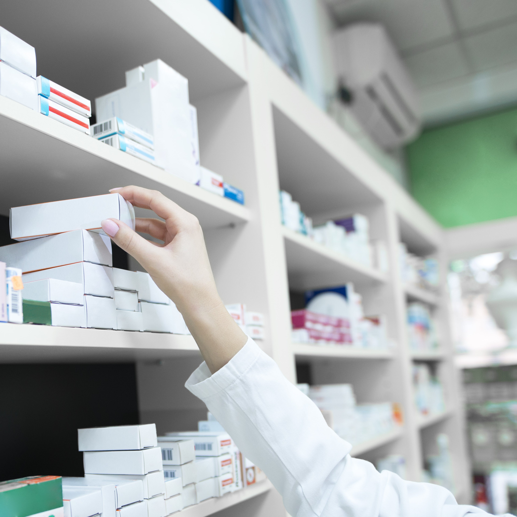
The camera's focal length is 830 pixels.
What is the longest measurement of the white cardboard box at (69, 215)?
5.7in
How far apart are the white cardboard box at (69, 215) and the shirt cuff at (224, 374) in real space, point to point?
10.4in
The shirt cuff is how far from the camera?
37.1in
Tell me how far into the scene the white cardboard box at (69, 215) sits, measured from the camera.
38.7in
